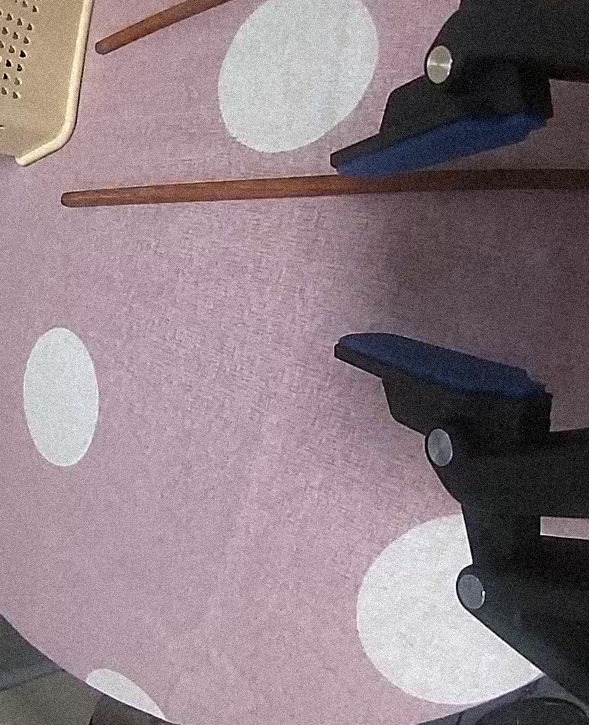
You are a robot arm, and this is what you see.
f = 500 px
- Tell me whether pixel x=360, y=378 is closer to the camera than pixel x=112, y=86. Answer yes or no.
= Yes
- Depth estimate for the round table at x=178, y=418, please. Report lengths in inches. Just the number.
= 7.4
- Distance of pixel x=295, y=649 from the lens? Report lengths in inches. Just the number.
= 6.4
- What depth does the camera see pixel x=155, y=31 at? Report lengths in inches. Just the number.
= 7.6
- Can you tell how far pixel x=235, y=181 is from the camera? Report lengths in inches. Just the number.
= 6.7
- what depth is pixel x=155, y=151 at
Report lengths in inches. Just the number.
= 7.6
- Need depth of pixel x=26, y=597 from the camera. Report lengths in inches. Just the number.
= 10.1
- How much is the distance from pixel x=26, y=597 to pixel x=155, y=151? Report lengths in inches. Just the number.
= 10.7
